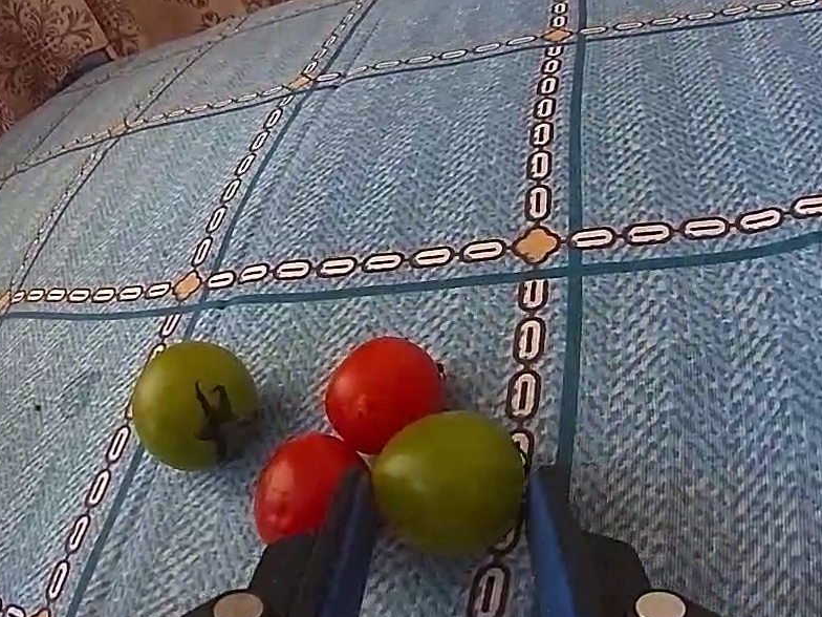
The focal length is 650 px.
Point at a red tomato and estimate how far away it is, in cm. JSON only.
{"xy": [388, 380], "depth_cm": 13.9}
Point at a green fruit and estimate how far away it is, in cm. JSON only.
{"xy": [452, 474], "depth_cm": 11.6}
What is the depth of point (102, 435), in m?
0.19
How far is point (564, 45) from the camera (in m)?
0.25
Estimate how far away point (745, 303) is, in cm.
14.4
